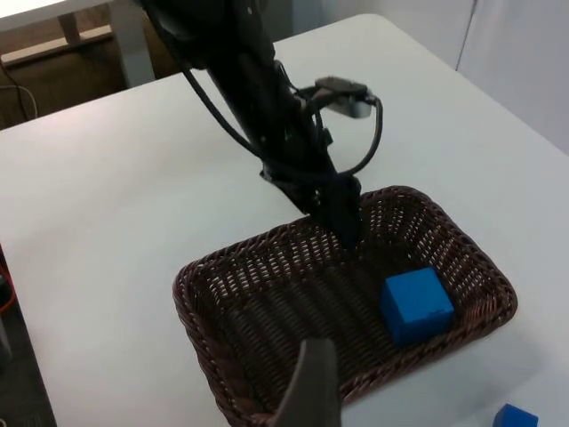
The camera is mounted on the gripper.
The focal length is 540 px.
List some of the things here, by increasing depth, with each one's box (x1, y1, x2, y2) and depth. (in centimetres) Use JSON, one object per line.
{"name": "blue cube", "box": [380, 268, 454, 346], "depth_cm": 50.7}
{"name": "brown wicker basket", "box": [174, 187, 517, 425], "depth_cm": 57.2}

